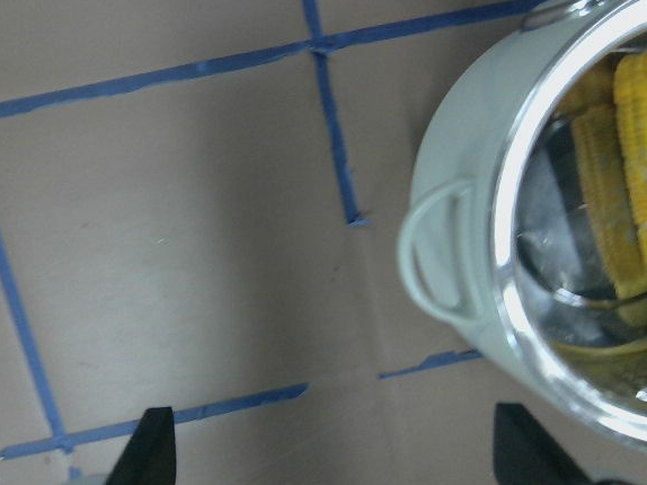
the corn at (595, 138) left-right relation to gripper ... right
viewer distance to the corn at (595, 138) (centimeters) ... 33.1
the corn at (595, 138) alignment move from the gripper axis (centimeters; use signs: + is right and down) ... (18.1, -9.6)
